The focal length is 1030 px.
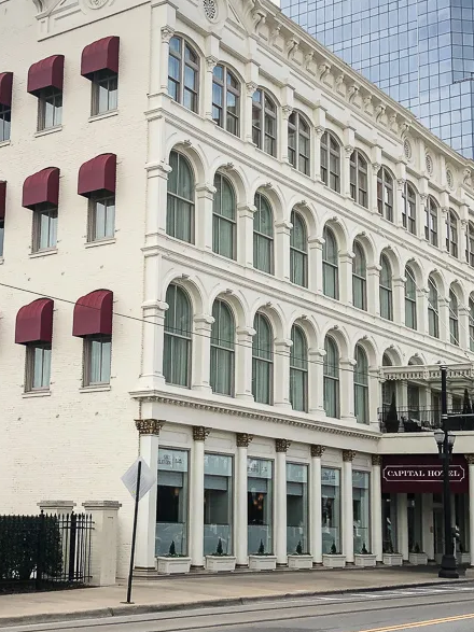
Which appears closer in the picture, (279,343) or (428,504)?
(279,343)

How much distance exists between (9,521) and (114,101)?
49.7ft

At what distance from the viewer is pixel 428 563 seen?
4500cm

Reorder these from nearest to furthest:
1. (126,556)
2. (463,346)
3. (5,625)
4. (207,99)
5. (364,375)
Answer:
(5,625), (126,556), (207,99), (364,375), (463,346)

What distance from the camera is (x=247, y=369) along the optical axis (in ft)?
112

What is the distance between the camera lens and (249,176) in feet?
117

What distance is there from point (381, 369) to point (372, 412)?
184 centimetres

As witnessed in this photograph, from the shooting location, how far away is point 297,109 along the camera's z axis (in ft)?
129

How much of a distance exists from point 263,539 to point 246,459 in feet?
9.78

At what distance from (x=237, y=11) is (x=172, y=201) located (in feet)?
27.9

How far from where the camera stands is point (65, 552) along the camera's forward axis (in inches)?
970

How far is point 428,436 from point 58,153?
18801 mm

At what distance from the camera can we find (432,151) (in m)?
50.6

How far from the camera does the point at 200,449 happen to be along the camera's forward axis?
103ft

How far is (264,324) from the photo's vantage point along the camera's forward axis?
36.6 meters

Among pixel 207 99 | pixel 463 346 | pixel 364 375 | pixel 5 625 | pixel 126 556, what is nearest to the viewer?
pixel 5 625

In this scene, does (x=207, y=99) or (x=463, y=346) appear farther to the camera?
(x=463, y=346)

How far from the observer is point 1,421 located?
108 ft

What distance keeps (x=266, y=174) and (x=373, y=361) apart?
10380mm

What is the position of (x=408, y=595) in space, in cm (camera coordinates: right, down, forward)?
(445, 726, 2677)

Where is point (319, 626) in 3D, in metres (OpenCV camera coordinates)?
(1.38, 5.18, 17.18)

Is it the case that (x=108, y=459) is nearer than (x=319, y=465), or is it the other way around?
(x=108, y=459)

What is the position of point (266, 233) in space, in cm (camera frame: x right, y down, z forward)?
(106, -297, 3698)
